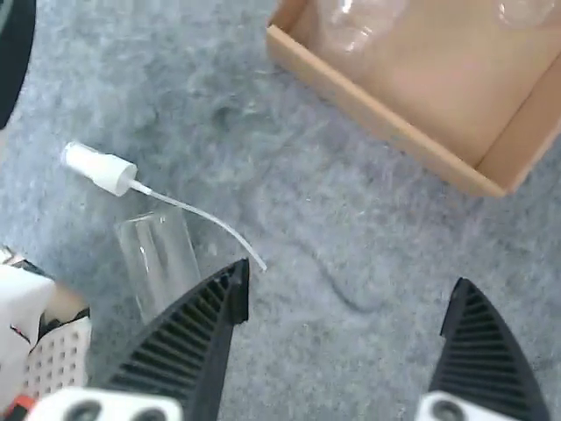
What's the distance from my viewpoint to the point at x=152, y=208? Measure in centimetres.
28.0 cm or so.

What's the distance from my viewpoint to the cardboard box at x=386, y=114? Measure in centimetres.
22.1 cm or so.

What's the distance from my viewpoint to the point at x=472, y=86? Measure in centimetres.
27.7 cm or so.

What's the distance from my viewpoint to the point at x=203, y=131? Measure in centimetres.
27.8 cm or so.

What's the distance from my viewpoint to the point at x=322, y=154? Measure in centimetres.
27.7 cm or so.

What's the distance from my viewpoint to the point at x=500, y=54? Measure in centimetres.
27.6 cm or so.

